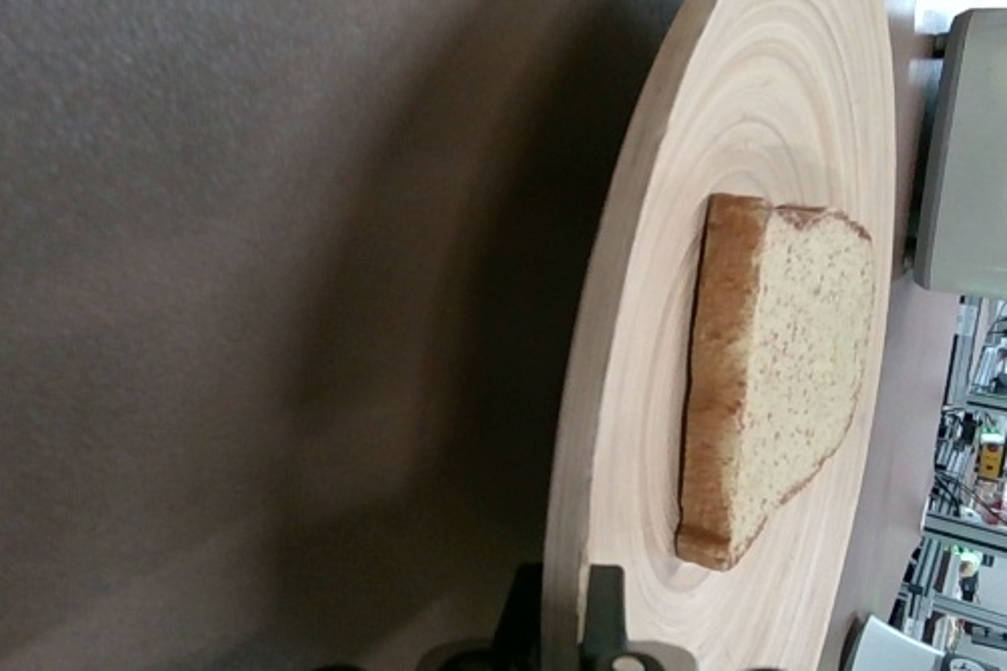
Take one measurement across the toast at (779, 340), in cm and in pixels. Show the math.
True size ≈ 10.5 cm
Endpoints: (757, 538), (795, 207)
Size in pixels = √((795 − 757)² + (538 − 207)²) = 333 px
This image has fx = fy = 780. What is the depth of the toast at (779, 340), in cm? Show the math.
Distance = focal length × true size ÷ size in pixels = 780 × 10.5 ÷ 333 = 24.6 cm
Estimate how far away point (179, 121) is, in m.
0.108
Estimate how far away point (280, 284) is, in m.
0.128
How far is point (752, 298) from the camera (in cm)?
21.7
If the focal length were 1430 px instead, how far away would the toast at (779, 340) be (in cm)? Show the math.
Distance = focal length × true size ÷ size in pixels = 1430 × 10.5 ÷ 333 = 45.1 cm
